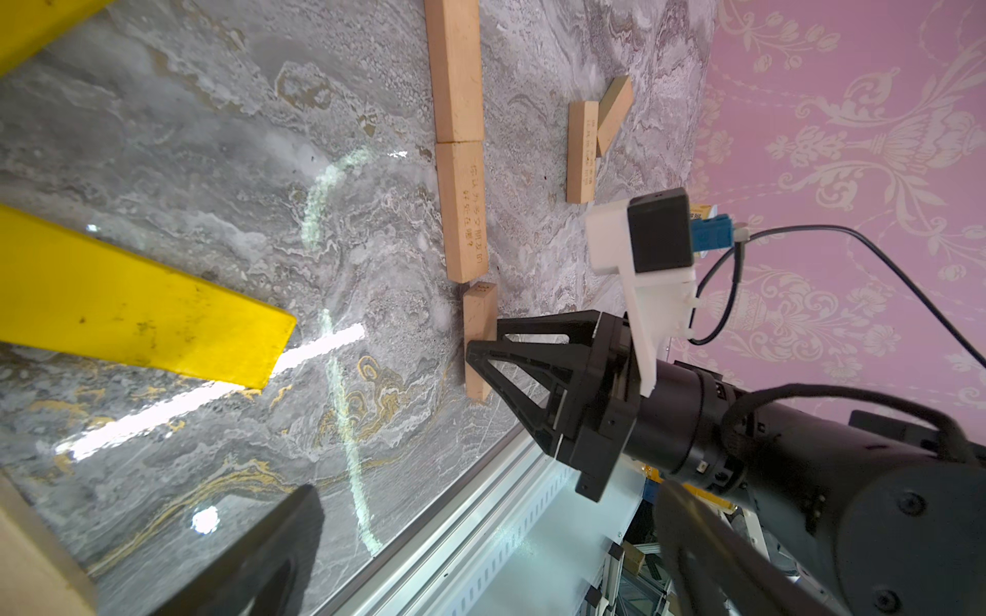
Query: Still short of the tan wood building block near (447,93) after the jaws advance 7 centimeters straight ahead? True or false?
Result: true
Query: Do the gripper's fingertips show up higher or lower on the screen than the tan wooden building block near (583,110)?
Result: The gripper's fingertips are lower in the photo.
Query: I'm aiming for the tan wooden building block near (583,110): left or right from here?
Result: Right.
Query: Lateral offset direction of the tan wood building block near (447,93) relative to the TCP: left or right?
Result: Confirmed: left.
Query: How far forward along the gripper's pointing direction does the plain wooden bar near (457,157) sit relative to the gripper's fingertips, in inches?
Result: Estimated 5.4 inches.
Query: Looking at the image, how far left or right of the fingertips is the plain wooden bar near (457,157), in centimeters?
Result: 1.7 centimeters left or so.
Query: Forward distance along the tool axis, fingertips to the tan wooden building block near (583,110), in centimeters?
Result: Roughly 24.8 centimeters ahead of the tips.
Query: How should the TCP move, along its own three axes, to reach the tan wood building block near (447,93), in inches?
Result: Go 0.8 inches left, 3.8 inches up and 5.5 inches forward.
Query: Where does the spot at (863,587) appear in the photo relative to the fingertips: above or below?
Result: In the photo, the spot at (863,587) is below the fingertips.
